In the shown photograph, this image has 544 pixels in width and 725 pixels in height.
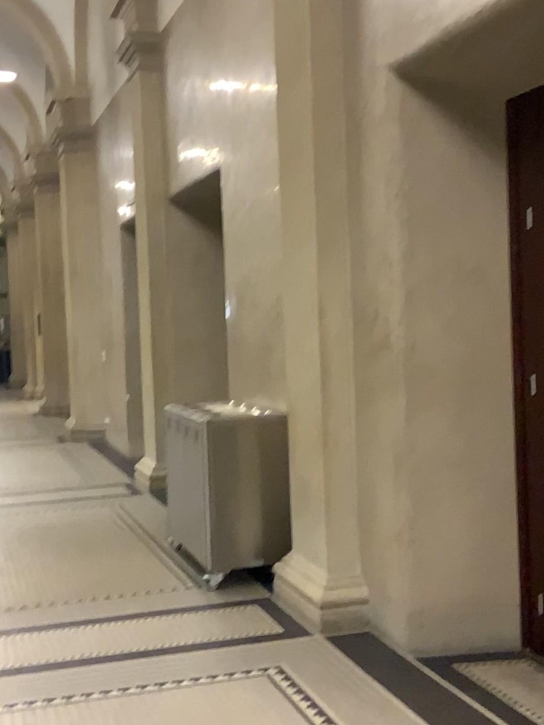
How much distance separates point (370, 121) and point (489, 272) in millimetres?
906

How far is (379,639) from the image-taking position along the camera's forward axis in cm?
474

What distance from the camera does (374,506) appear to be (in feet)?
15.3

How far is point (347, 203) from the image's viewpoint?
4.89 m

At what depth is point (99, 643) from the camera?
15.5ft

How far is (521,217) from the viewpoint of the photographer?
14.6ft

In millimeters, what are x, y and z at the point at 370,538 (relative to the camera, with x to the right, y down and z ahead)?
(472, 845, 4733)

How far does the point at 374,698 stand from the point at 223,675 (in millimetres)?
697

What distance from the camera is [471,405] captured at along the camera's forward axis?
463cm

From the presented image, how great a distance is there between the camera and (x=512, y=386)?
4465 millimetres

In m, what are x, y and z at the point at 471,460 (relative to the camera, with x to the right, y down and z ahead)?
(0.94, 0.46, 4.64)

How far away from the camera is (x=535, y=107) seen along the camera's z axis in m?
4.35

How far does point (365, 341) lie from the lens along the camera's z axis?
4.69 m

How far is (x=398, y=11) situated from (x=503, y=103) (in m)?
0.67

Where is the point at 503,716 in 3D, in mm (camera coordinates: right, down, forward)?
(909, 1395, 3903)
